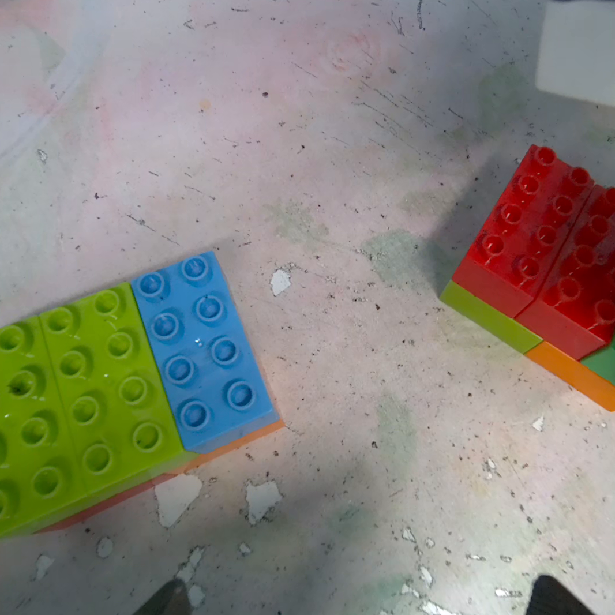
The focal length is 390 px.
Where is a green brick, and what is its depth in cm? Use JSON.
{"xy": [458, 299], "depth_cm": 18.0}
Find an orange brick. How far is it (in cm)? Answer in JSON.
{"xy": [547, 354], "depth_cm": 17.3}
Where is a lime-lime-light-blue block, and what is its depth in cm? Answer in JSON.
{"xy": [220, 402], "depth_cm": 13.2}
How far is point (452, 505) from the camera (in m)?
0.167
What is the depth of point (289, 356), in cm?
17.7
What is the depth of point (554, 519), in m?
0.168
